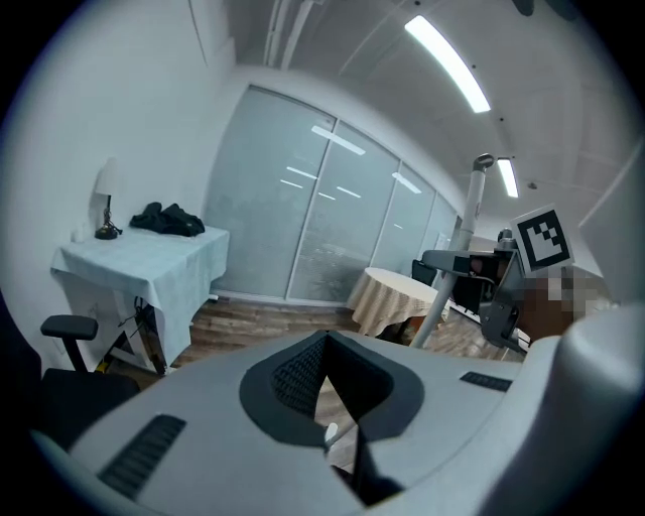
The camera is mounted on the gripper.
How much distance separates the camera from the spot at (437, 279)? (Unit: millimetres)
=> approx. 3375 mm
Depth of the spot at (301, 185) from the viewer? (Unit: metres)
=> approx. 1.552 m
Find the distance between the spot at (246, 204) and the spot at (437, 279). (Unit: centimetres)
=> approx. 434.3 cm
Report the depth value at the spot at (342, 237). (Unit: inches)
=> approx. 75.0 in
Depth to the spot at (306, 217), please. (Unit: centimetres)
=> approx. 166.8 cm
